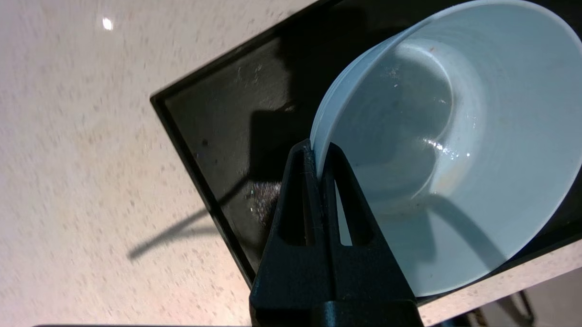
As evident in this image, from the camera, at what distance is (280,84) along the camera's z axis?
0.258 meters

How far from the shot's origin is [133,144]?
0.897 feet

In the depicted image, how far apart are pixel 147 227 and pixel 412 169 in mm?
228

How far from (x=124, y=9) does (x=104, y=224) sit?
0.190 m

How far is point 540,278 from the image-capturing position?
0.799 ft

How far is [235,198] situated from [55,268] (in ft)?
0.607

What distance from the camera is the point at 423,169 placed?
187 mm

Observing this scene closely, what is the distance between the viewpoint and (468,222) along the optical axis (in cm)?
17.1

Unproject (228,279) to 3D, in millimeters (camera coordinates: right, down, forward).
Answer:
(-56, 104, 276)

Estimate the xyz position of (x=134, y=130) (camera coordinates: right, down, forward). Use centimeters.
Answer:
(-13.8, -2.9, 27.2)

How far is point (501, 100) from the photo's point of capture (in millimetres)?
161

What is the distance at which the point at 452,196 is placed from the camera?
181 millimetres

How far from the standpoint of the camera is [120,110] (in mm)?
272

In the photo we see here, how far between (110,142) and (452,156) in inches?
10.66

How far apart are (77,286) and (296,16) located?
0.311 meters

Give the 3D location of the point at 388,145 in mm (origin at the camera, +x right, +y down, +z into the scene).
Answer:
(57, -10, 185)

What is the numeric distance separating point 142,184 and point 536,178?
282 millimetres

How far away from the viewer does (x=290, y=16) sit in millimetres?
253
